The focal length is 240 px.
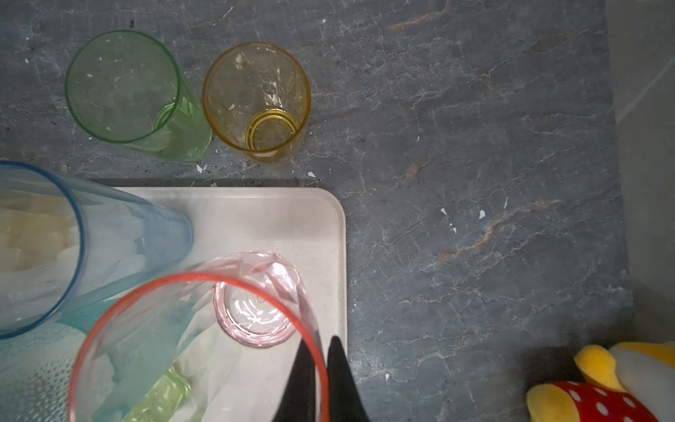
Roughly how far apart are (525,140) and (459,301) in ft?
0.67

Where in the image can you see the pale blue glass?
(72, 248)

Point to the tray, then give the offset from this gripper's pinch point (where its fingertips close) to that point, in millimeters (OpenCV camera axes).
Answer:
(292,218), offset (-38, -43, 172)

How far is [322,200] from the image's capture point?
0.884 ft

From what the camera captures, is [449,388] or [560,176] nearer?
[449,388]

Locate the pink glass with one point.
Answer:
[204, 329]

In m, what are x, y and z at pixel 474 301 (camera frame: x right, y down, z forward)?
(0.175, 0.099, 0.277)

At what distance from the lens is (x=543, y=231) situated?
11.31 inches

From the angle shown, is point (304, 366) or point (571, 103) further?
point (571, 103)

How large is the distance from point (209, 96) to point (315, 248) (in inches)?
6.61

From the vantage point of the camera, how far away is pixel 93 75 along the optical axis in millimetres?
190

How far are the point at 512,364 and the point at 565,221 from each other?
0.567 ft

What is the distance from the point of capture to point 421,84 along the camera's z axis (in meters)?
0.29

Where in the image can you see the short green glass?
(120,85)

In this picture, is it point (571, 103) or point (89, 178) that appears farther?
point (571, 103)

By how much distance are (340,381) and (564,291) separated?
0.36m

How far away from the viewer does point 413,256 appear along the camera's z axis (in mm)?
277

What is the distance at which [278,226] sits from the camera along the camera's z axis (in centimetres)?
26.6

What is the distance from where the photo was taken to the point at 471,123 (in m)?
0.29

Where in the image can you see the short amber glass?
[255, 99]

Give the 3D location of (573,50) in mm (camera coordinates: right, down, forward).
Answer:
(320, -193, 305)

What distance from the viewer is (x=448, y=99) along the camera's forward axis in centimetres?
29.1
